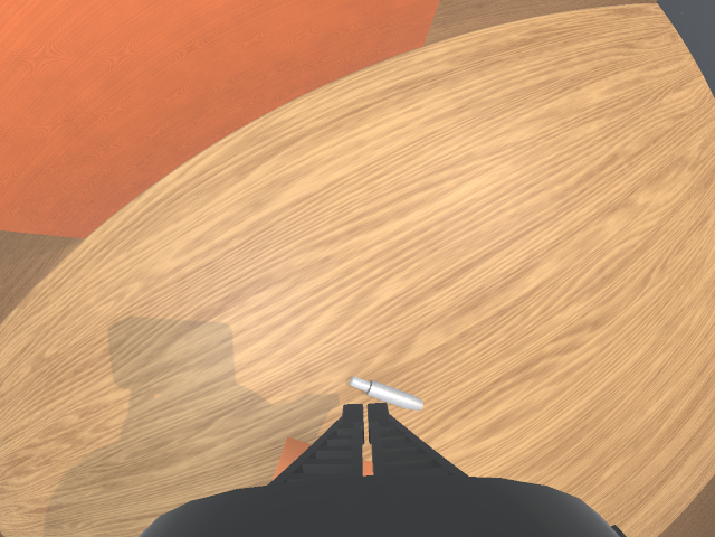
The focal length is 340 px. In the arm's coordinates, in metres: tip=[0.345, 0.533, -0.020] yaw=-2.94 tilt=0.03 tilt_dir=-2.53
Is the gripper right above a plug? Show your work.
Plug: at (388, 394)
Where the gripper would land: (361, 380)
Offset right in the picture ≈ 0.014 m
Offset up in the picture ≈ -0.008 m
Picture right, in the arm's axes = (cos(yaw), sin(yaw)) = (cos(-2.94), sin(-2.94)) = (-0.980, -0.200)
Picture up, in the arm's axes = (-sin(yaw), cos(yaw)) = (0.200, -0.980)
Move = offset right · picture right + offset up · picture up = 0.014 · (-0.980, -0.200) + (-0.008) · (0.200, -0.980) = (-0.015, 0.005) m
New position = tip + move = (0.345, 0.533) + (-0.015, 0.005) = (0.330, 0.538) m
Length of the move = √((-0.015)² + 0.005²) = 0.016 m
Lined up (within 0.02 m)? 0.016 < 0.02, so yes
